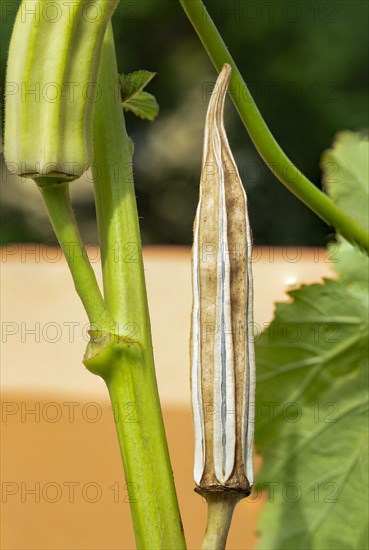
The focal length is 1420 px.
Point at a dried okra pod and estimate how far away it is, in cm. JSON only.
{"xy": [221, 317], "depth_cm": 50.3}
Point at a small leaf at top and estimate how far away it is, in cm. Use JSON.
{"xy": [134, 83], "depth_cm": 53.4}
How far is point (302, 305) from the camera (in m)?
0.697
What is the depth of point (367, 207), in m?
0.738
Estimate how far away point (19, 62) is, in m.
0.498
